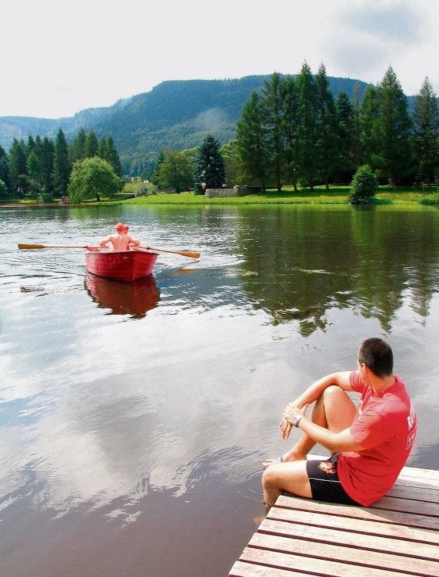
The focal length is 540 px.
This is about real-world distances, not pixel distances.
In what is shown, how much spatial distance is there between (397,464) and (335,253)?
62.8 feet

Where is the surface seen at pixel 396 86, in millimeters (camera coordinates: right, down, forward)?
(22823, -25913, 69000)

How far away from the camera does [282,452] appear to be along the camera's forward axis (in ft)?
19.4

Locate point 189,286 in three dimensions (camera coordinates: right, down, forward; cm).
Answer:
(-90, -5, 1625)

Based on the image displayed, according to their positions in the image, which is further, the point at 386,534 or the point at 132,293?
the point at 132,293

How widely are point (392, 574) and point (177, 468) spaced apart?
2.82 metres

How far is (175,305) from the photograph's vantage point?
1362 centimetres

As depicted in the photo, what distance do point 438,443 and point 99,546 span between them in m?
3.77

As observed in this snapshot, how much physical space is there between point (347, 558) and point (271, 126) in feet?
253

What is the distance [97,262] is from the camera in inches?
690

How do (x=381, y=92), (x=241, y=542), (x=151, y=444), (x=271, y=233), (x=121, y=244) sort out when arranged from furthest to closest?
(x=381, y=92) → (x=271, y=233) → (x=121, y=244) → (x=151, y=444) → (x=241, y=542)

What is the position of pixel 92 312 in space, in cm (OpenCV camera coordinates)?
(-309, 59, 1302)

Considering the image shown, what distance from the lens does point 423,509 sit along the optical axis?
3893 millimetres

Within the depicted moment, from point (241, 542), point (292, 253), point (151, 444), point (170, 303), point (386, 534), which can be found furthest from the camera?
point (292, 253)

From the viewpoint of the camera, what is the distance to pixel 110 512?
4898mm

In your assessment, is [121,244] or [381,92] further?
[381,92]

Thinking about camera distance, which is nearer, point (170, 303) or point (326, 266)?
point (170, 303)

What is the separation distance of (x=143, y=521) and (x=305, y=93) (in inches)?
2908

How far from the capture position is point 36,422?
6.83 m

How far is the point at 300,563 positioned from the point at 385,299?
35.6ft

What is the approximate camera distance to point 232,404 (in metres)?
7.18

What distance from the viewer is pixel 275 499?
4.35m

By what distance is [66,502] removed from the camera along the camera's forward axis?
5.09 meters
